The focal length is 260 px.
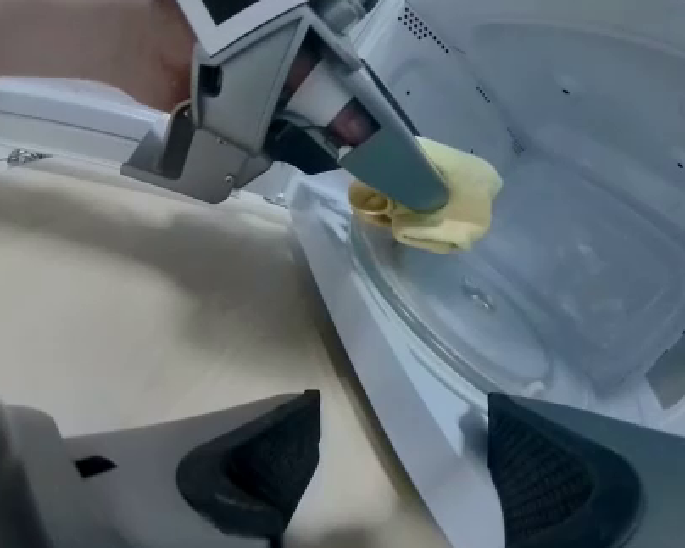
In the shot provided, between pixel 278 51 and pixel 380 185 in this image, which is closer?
pixel 278 51

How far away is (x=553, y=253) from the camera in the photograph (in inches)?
9.74

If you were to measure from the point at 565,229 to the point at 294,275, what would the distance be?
31.3 cm

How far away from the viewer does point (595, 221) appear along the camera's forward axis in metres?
0.20

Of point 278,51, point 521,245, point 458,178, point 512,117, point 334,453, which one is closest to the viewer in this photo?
point 278,51

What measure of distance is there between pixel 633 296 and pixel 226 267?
0.39 metres

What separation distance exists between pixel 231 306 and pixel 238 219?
0.337 feet

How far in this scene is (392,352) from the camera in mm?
110

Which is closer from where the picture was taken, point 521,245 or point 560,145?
point 560,145

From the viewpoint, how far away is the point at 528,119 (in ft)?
0.70

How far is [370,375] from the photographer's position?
120mm

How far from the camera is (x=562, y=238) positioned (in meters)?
0.24

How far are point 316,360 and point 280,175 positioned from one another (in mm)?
165

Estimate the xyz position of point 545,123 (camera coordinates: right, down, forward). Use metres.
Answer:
(0.211, -0.166, 0.196)

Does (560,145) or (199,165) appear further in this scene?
(560,145)

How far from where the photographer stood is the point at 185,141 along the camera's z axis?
132 mm

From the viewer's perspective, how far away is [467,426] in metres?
0.09

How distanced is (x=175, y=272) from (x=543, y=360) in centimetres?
28.4

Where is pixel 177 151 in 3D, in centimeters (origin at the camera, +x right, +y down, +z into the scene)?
(-10.0, -7.0, 13.5)

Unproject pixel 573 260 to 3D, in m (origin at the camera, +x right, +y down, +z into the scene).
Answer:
(0.270, -0.015, 0.226)

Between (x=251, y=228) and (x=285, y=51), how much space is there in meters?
0.16

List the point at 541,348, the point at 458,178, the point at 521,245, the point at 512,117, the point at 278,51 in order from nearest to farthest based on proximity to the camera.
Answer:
1. the point at 278,51
2. the point at 458,178
3. the point at 541,348
4. the point at 512,117
5. the point at 521,245

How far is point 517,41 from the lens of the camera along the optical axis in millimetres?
128
